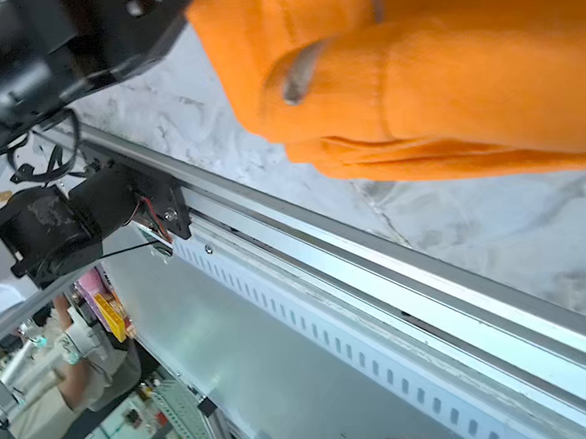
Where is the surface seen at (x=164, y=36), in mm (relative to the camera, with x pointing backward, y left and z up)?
(-185, 59, 77)

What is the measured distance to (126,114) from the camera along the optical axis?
15.20 inches

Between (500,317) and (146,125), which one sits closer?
(500,317)

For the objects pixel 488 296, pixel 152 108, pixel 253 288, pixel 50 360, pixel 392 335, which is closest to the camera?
pixel 488 296

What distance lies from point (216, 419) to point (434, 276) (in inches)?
24.79

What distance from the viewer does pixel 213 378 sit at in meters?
0.677

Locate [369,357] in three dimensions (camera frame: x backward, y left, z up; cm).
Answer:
(-34.1, -5.2, -9.6)

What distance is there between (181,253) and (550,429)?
0.341 metres

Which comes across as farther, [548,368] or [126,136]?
[126,136]

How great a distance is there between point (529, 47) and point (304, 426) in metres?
0.482

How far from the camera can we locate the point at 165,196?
0.400m

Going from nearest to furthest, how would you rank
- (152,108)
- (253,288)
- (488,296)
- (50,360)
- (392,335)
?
1. (488,296)
2. (392,335)
3. (152,108)
4. (253,288)
5. (50,360)

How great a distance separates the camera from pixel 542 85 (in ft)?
0.387

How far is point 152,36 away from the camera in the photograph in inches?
7.13

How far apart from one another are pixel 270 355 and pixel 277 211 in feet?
0.688

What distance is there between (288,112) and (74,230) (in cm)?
31.0

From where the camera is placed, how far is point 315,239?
31.2cm

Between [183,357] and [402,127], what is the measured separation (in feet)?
2.293

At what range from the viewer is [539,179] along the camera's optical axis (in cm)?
19.8

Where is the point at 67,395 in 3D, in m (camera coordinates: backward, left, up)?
(-1.396, 0.816, -0.602)

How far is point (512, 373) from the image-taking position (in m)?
0.269

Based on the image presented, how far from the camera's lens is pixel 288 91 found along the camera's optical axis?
0.476ft
